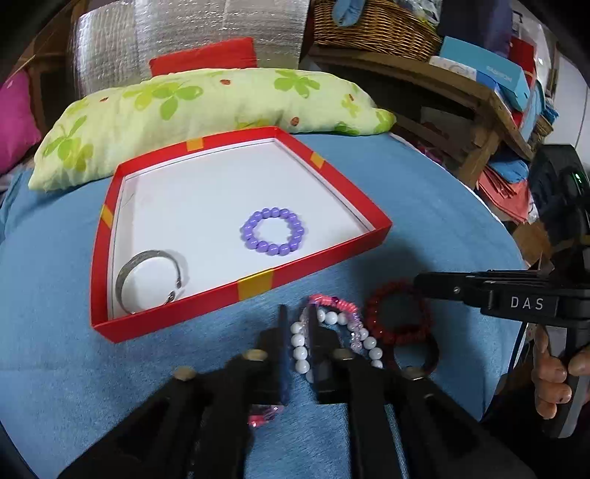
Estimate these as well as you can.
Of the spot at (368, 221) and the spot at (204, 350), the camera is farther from the spot at (368, 221).
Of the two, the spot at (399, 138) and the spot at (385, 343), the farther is the spot at (399, 138).
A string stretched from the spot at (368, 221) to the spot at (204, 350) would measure 19.5 cm.
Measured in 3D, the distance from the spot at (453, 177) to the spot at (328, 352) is 52.2 cm.
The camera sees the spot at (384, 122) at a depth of 47.8 cm.
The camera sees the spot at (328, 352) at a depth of 8.3 cm.
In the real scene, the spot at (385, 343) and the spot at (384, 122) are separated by 54.3 cm, point to point.
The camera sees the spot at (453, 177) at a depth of 40.6 cm.
